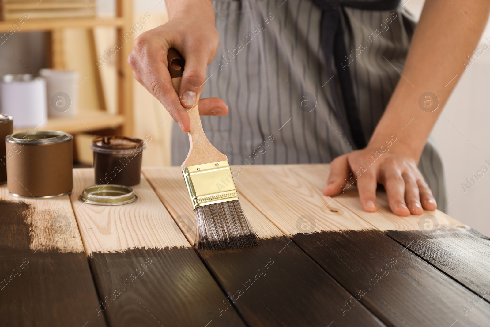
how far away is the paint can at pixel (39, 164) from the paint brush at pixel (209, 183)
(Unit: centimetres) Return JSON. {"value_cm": 19.7}
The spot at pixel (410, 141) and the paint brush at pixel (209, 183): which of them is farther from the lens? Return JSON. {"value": "spot at pixel (410, 141)"}
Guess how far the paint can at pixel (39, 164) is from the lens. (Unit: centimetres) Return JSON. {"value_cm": 79.6}
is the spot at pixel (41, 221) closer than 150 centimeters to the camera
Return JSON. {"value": true}
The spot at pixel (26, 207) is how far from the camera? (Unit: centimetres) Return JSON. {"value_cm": 78.6}
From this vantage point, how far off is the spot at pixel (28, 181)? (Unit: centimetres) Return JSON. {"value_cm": 80.1}
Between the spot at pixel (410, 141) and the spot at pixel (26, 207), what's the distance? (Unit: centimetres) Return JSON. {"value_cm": 47.1}
